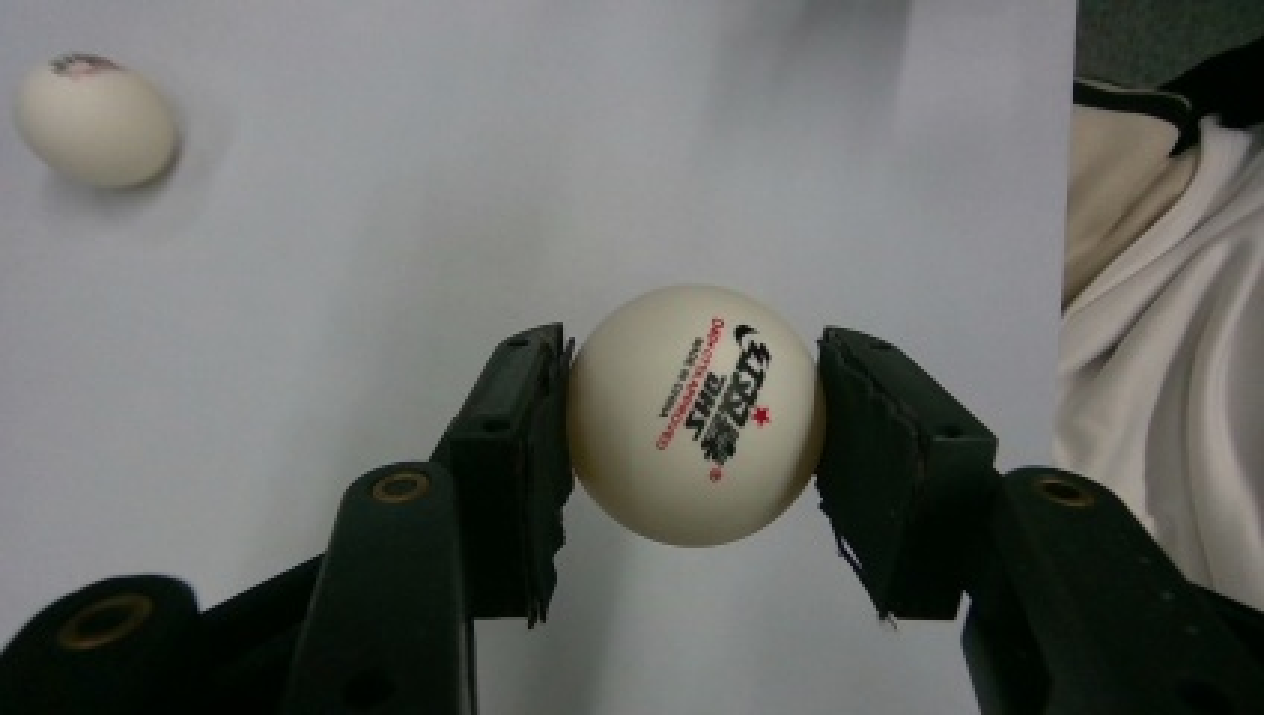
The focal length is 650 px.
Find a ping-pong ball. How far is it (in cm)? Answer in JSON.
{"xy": [696, 403], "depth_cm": 7.7}
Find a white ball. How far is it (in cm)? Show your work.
Position in the image: (93, 111)
Edge pixels: (71, 174), (123, 70)
Size in the image = √((123 - 71)² + (174 - 70)²) = 116 px
Physical size ≈ 3.6 cm
Distance from the camera = focal length × physical size / size in the image = 650 × 3.6 / 116 = 20.2 cm
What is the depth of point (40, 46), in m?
0.238
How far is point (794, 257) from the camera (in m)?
0.221
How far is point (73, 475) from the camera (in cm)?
20.0
